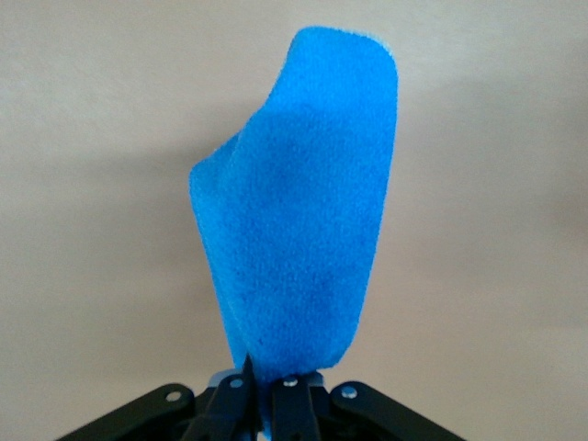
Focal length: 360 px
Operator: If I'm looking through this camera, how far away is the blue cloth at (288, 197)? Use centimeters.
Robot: The blue cloth at (288, 197) sits about 11.5 centimeters away.
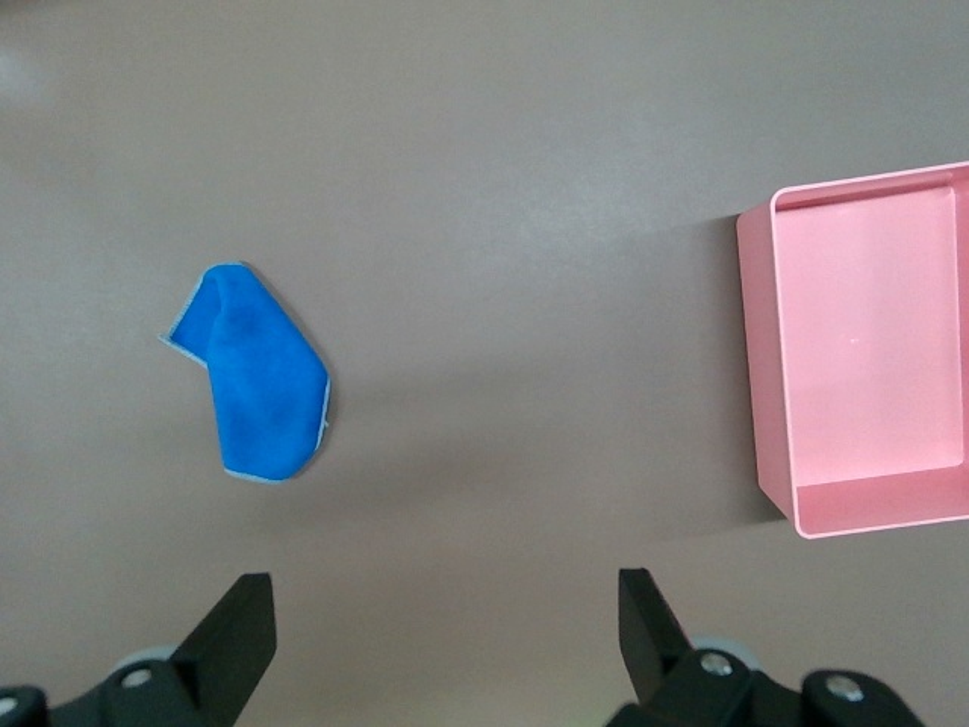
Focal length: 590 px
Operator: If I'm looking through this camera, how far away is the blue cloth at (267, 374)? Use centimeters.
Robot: The blue cloth at (267, 374) sits about 62.0 centimeters away.
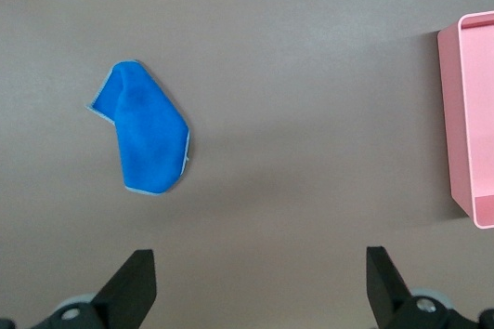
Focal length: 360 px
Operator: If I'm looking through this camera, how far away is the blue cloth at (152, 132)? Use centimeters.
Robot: The blue cloth at (152, 132) sits about 62.4 centimeters away.
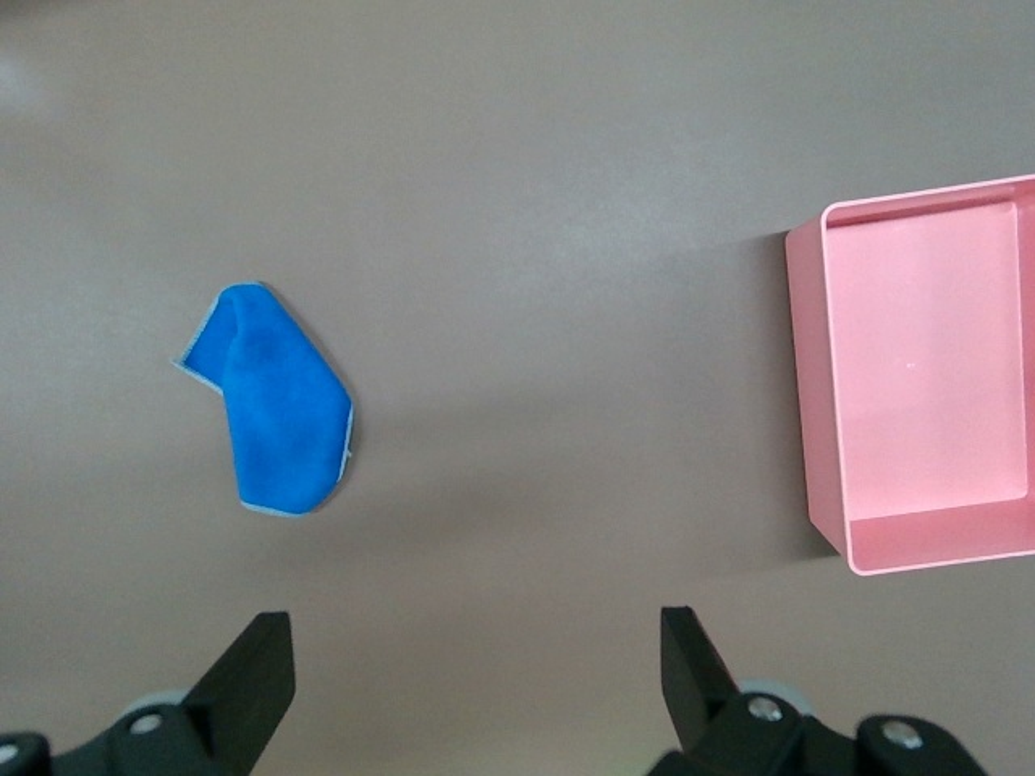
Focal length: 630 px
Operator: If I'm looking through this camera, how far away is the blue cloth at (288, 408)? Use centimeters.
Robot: The blue cloth at (288, 408) sits about 62.4 centimeters away.
